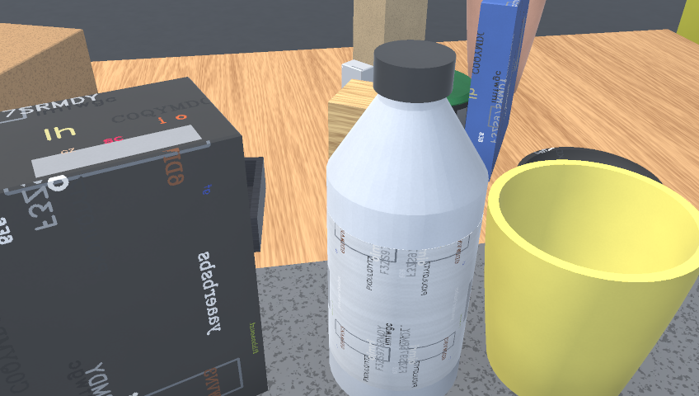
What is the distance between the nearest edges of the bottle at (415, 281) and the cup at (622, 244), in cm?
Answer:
0.4 centimetres
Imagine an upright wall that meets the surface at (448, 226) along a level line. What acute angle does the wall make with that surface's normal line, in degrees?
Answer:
90°
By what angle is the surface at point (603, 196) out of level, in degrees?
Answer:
85°
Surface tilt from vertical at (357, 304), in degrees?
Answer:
0°
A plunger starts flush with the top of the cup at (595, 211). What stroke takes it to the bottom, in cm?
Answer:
8.4 centimetres
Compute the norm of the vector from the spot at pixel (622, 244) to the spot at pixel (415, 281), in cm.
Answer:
12.6 centimetres
